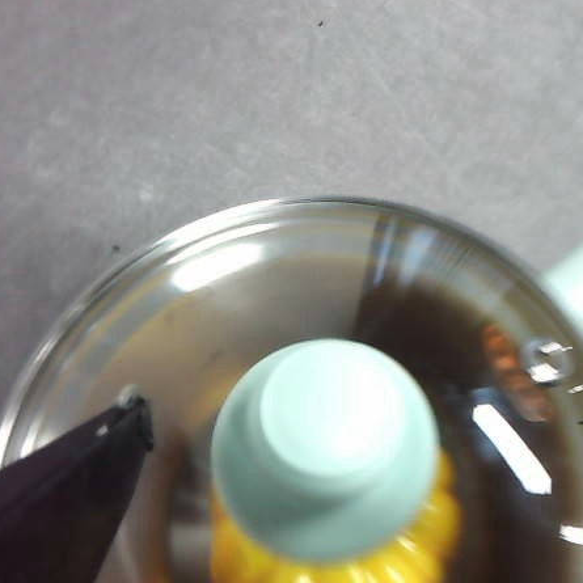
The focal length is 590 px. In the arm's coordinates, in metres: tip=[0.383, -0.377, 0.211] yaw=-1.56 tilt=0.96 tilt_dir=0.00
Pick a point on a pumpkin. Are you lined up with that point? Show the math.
Pumpkin: pixel (429, 536)
Spot straight below the gripper: (377, 412)
Error right in the picture ≈ 0.013 m
Error up in the picture ≈ -0.016 m
Picture right, in the arm's axes = (cos(yaw), sin(yaw)) = (cos(-1.56), sin(-1.56)) = (0.011, -1.000)
Picture up, in the arm's axes = (-sin(yaw), cos(yaw)) = (1.000, 0.011)
Move = error right × picture right + error up × picture up = 0.013 × (0.011, -1.000) + (-0.016) × (1.000, 0.011) = (-0.016, -0.013) m
New position = tip + move = (0.383, -0.377) + (-0.016, -0.013) = (0.367, -0.390) m
Length of the move = √((-0.016)² + (-0.013)²) = 0.021 m
Lined up (within 0.02 m)? 0.021 ≥ 0.02, so no
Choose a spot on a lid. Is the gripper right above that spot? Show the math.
Lid: pixel (273, 283)
Spot straight below the gripper: (377, 412)
Error right in the picture ≈ -0.030 m
Error up in the picture ≈ 0.051 m
Picture right, in the arm's axes = (cos(yaw), sin(yaw)) = (cos(-1.56), sin(-1.56)) = (0.011, -1.000)
Picture up, in the arm's axes = (-sin(yaw), cos(yaw)) = (1.000, 0.011)
Move = error right × picture right + error up × picture up = -0.030 × (0.011, -1.000) + 0.051 × (1.000, 0.011) = (0.051, 0.031) m
New position = tip + move = (0.383, -0.377) + (0.051, 0.031) = (0.434, -0.346) m
Length of the move = √(0.051² + 0.031²) = 0.060 m
Lined up (within 0.02 m)? 0.060 ≥ 0.02, so no
